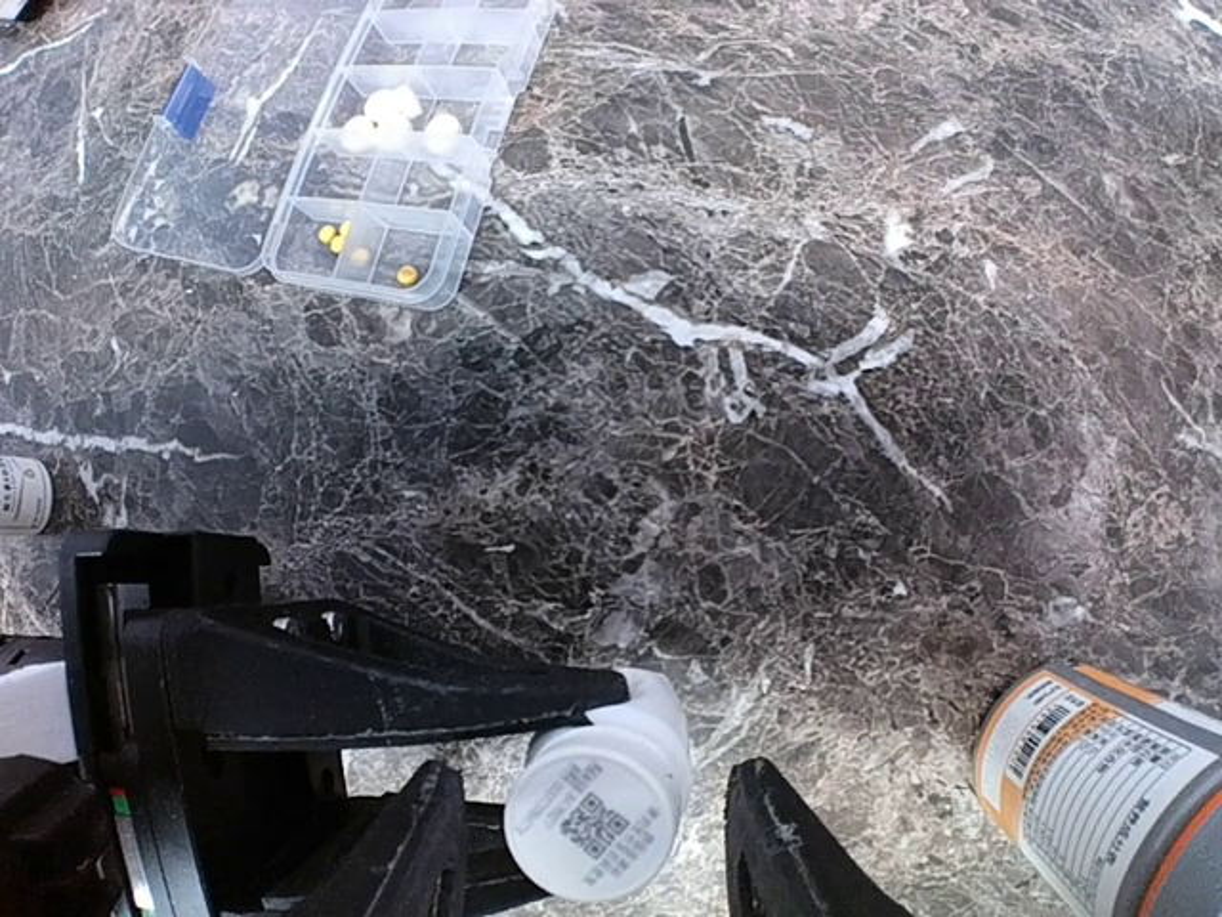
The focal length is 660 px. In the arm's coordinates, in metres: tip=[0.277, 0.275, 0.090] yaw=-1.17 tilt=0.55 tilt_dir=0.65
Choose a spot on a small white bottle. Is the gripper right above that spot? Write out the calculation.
Small white bottle: pixel (600, 793)
Going straight down, the gripper lands at: (595, 793)
Gap right in the image ≈ 0.002 m
Gap up in the image ≈ 0.004 m
Image right, in the arm's axes = (cos(yaw), sin(yaw)) = (cos(-1.17), sin(-1.17)) = (0.390, -0.921)
Image up, in the arm's axes = (-sin(yaw), cos(yaw)) = (0.921, 0.390)
Move = gap right × image right + gap up × image up = 0.002 × (0.390, -0.921) + 0.004 × (0.921, 0.390) = (0.004, 0.000) m
Target = tip + move = (0.277, 0.275) + (0.004, 0.000) = (0.281, 0.275) m
Distance to move = √(0.004² + 0.000²) = 0.004 m
Lined up (within 0.02 m)? 0.004 < 0.02, so yes
